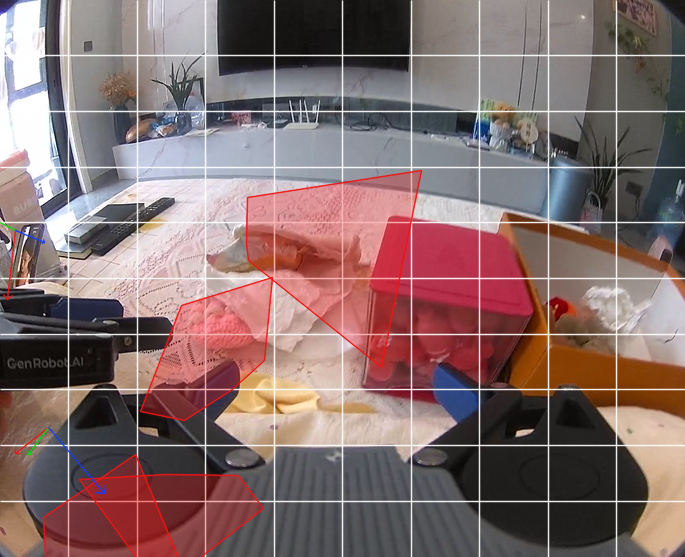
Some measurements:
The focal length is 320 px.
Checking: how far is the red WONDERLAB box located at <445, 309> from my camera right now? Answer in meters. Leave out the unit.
0.207
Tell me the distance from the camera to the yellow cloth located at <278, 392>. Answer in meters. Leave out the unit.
0.258
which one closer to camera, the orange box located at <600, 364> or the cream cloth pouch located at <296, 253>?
orange box
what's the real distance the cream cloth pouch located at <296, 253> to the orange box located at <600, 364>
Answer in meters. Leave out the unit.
0.299
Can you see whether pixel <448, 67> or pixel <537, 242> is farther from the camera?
pixel <448, 67>
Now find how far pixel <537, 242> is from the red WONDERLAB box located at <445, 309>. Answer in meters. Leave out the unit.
0.213
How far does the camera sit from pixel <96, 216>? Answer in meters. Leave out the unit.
0.525
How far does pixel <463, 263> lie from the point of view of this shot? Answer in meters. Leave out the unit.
0.232
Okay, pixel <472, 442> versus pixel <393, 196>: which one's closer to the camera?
pixel <472, 442>
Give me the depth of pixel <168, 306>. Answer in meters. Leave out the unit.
0.357
